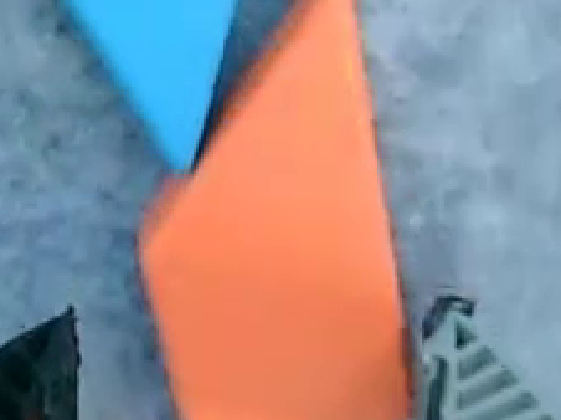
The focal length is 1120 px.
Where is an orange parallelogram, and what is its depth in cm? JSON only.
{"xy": [269, 262], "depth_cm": 11.2}
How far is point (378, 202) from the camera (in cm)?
11.0
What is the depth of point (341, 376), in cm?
11.7
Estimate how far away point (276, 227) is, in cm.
11.1
